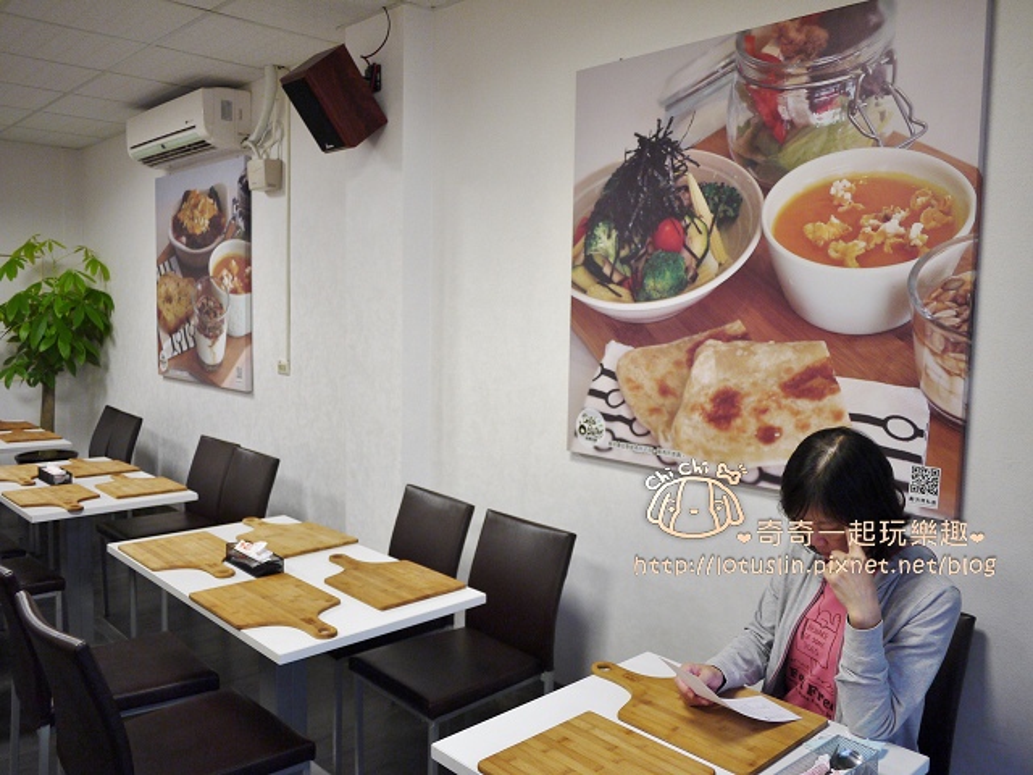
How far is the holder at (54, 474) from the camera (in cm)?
383.7
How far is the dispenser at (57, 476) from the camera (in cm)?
383.7
